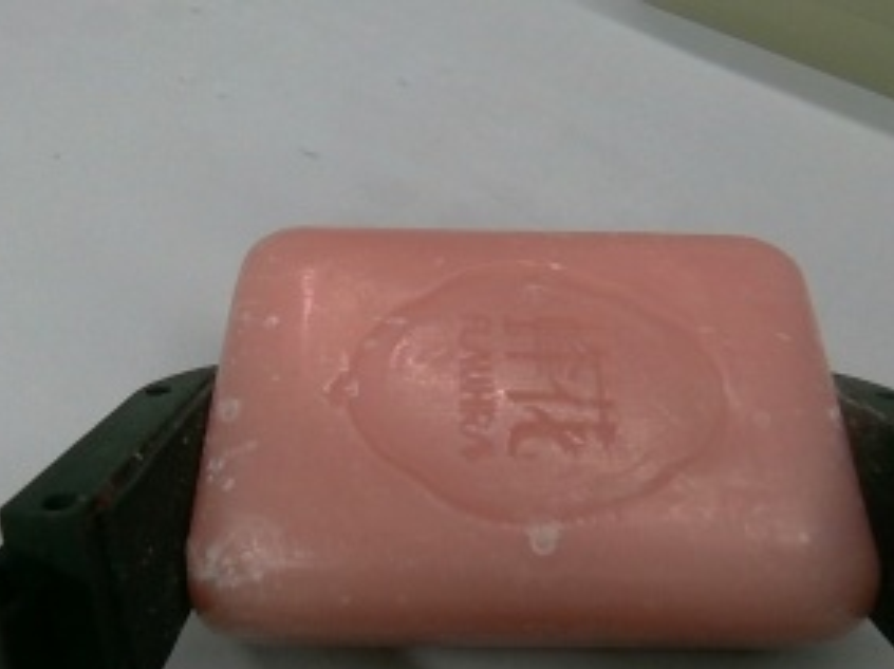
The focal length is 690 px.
How big is the pink soap bar along its longest side?
=> 7.2 cm
Let's figure out how wide the pink soap bar is.
=> 4.8 cm
Checking: how far is the pink soap bar from my camera right now?
=> 7.3 cm
